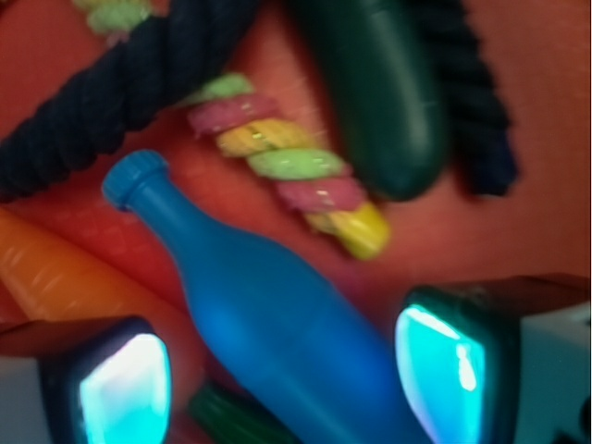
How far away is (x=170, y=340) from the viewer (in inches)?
3.21

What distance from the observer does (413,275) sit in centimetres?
8.8

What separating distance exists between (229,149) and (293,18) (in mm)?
39

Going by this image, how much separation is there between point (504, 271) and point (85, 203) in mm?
130

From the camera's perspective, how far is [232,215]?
0.297ft

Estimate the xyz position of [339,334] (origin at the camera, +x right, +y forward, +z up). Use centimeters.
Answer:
(1.3, 6.6, -2.4)

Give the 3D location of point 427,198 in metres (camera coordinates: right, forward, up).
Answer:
(0.042, 0.087, 0.008)

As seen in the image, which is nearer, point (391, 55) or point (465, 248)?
point (391, 55)

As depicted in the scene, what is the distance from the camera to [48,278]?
79 mm

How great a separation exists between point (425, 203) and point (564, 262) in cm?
4.8

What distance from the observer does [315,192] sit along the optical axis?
0.247ft

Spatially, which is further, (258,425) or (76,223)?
(76,223)

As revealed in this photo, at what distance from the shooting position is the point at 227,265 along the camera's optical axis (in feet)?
0.221

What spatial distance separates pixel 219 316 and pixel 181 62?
0.178 feet

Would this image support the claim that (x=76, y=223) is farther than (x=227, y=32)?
Yes

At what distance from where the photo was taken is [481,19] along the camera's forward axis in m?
0.084

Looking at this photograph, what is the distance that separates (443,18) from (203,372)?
11.0cm

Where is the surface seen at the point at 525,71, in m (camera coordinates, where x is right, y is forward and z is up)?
(0.074, 0.084, 0.047)

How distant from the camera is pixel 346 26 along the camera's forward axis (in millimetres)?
68

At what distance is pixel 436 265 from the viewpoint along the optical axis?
0.087 meters

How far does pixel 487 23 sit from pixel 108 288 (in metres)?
0.134
